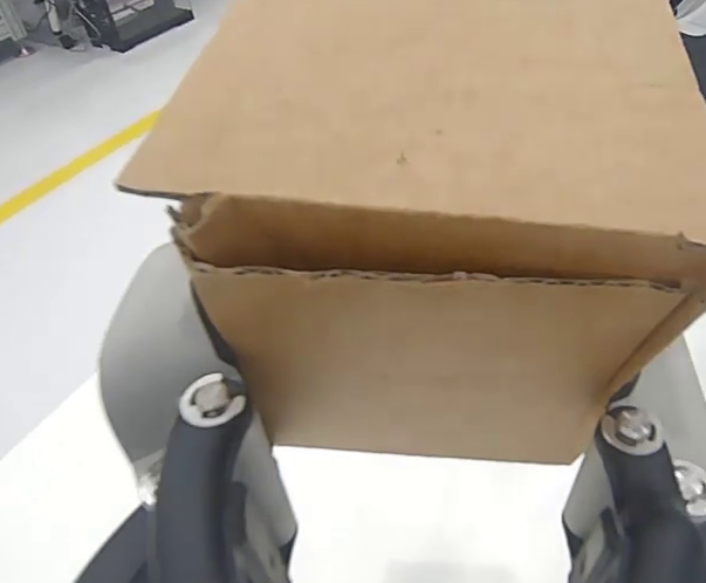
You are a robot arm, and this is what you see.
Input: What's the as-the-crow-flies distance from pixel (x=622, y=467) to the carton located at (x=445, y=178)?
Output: Looks like 2.1 inches.
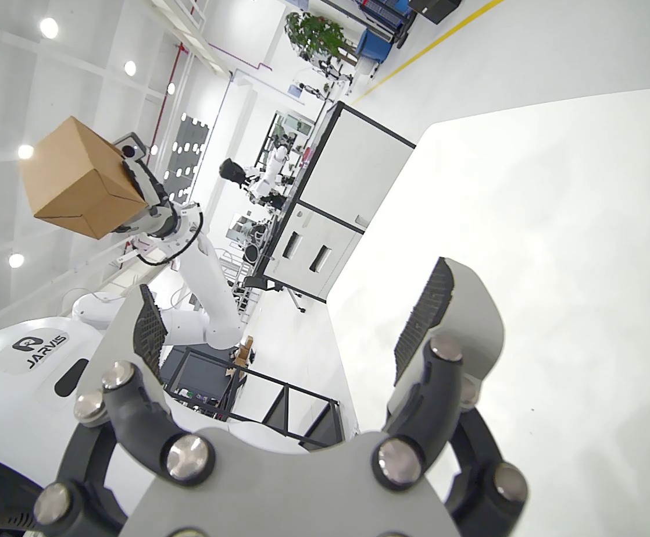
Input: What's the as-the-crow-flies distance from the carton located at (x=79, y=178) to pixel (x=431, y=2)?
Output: Looks like 159.5 inches.
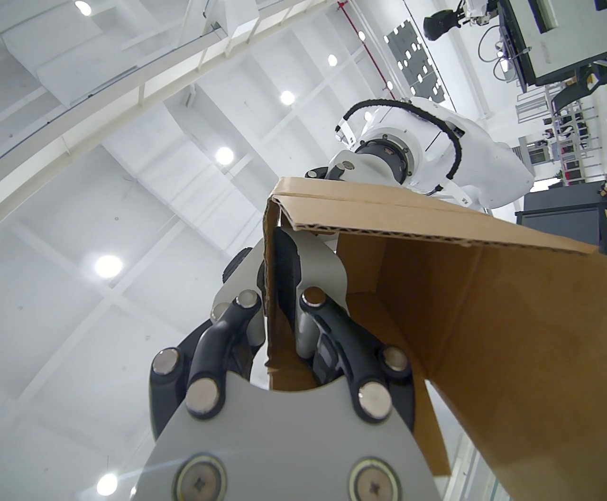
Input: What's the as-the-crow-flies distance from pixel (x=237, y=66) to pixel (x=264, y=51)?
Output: Looks like 36.0 inches.
